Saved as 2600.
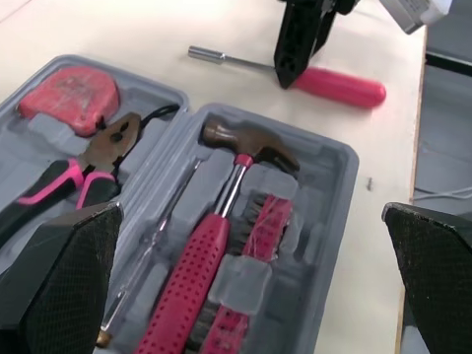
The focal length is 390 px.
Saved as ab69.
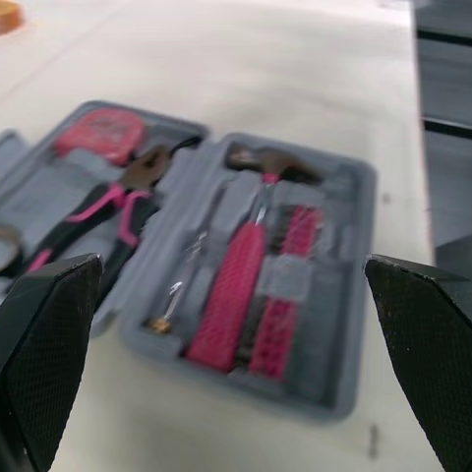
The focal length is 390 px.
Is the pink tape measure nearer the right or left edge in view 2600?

left

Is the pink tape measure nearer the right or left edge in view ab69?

left

